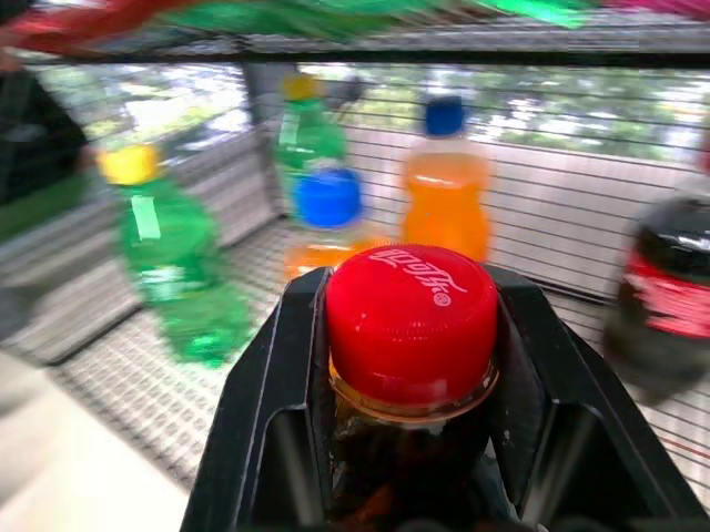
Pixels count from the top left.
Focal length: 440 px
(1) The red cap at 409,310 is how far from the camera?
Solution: Seen from the camera, the red cap at 409,310 lies at a depth of 71 mm.
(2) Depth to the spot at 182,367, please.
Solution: The estimated depth of the spot at 182,367 from the camera is 344 mm.
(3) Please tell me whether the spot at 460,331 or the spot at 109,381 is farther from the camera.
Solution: Between the spot at 460,331 and the spot at 109,381, the more distant from the lens is the spot at 109,381.
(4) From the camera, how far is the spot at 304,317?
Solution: The picture puts the spot at 304,317 at a depth of 72 mm.
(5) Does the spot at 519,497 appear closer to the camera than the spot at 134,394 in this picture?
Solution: yes
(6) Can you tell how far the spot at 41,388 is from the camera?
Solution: The range from the camera to the spot at 41,388 is 339 mm.
